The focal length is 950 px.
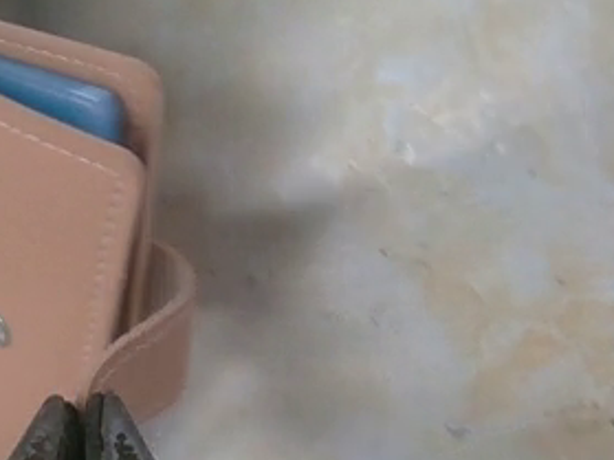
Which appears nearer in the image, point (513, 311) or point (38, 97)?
point (38, 97)

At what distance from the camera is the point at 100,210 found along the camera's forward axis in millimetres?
150

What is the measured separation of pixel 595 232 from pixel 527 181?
0.049 ft

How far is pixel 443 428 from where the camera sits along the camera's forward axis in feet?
0.629

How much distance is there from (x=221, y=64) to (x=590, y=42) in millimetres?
70

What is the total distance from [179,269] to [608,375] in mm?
79

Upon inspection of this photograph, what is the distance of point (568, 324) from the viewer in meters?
0.185

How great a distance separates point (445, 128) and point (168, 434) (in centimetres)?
8.7

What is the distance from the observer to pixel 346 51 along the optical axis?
196 millimetres

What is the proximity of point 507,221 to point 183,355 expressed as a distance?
6.5cm

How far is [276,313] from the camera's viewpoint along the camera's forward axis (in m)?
0.201

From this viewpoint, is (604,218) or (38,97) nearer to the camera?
(38,97)

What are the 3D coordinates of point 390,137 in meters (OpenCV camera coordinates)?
(0.015, -0.018, 0.194)

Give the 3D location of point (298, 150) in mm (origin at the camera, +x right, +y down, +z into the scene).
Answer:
(-3, -16, 199)

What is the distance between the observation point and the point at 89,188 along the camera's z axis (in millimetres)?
149

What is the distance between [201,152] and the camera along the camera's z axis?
205 millimetres

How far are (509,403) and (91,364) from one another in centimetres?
7.9

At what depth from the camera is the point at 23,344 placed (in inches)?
6.80

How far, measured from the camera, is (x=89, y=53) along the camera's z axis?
155mm

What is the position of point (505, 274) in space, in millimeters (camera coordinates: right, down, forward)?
(36, 9, 188)
